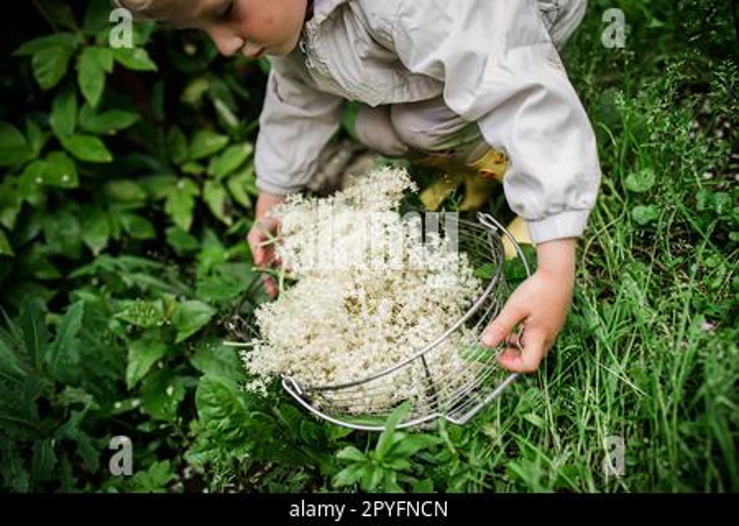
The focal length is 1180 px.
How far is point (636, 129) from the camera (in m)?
1.140
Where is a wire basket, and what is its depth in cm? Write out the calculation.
Location: (431, 362)
Endpoints: (339, 424), (529, 270)
Span in the image = sqrt((529 - 339)**2 + (424 - 270)**2) = 245 px
Real span ~ 21.0 cm
Depth = focal length * real span / span in the image = 1180 * 21.0 / 245 = 101.1 cm
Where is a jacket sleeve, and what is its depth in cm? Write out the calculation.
Location: (293, 129)
Endpoints: (281, 194), (299, 66)
Span in the image = sqrt((299 - 281)**2 + (194 - 66)**2) = 129 px
Real span ~ 12.9 cm
Depth = focal length * real span / span in the image = 1180 * 12.9 / 129 = 118.0 cm
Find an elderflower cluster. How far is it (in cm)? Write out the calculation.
Location: (365, 299)
Endpoints: (355, 181), (375, 411)
Span in the image = sqrt((375 - 355)**2 + (411 - 181)**2) = 231 px
Real span ~ 20.0 cm
Depth = focal length * real span / span in the image = 1180 * 20.0 / 231 = 102.2 cm
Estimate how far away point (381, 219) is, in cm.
102.4
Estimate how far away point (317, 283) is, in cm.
102.5
